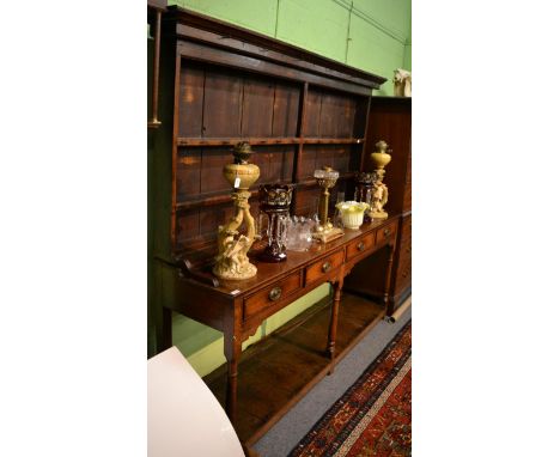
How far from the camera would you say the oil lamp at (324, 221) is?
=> It's 306 centimetres away.
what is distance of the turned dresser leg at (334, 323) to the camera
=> Estimated at 322 centimetres.
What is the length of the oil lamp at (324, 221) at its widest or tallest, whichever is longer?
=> I'd guess 37 centimetres.
